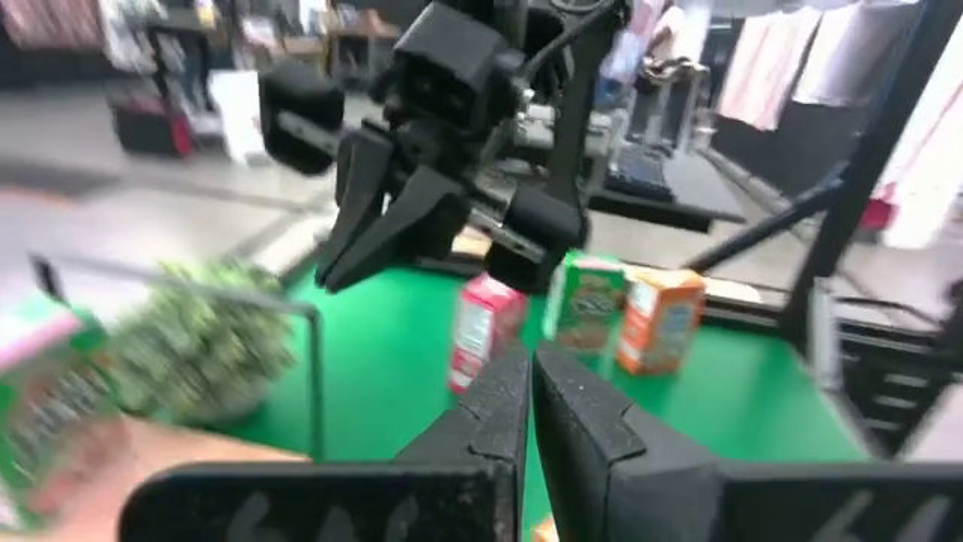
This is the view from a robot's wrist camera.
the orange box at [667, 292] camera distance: 53.8 cm
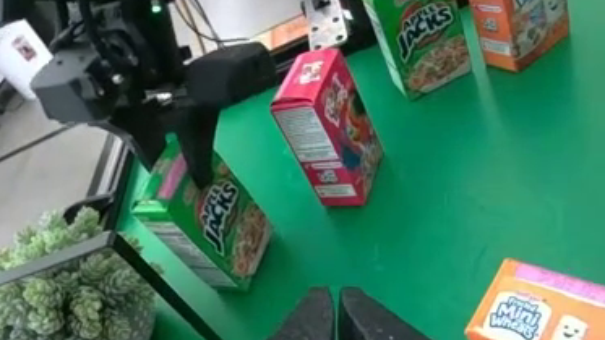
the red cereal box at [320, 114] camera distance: 40.5 cm
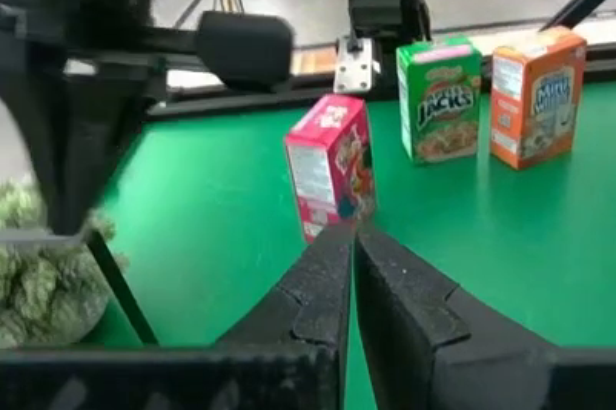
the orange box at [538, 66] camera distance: 44.2 cm
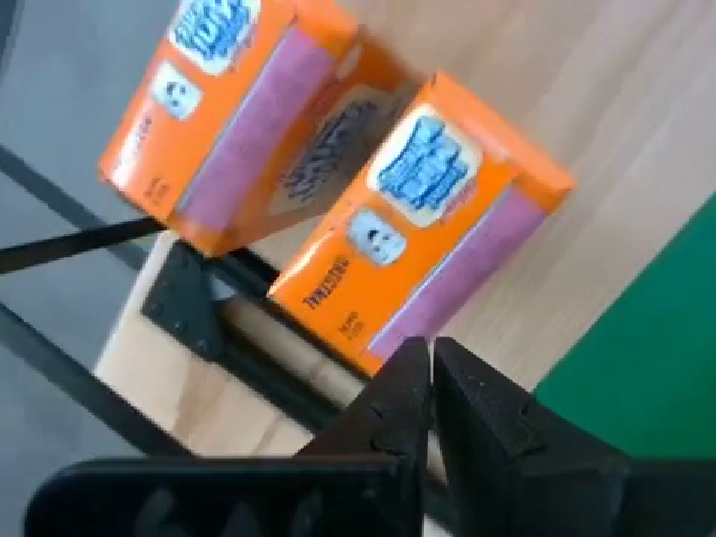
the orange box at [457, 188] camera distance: 10.8 cm
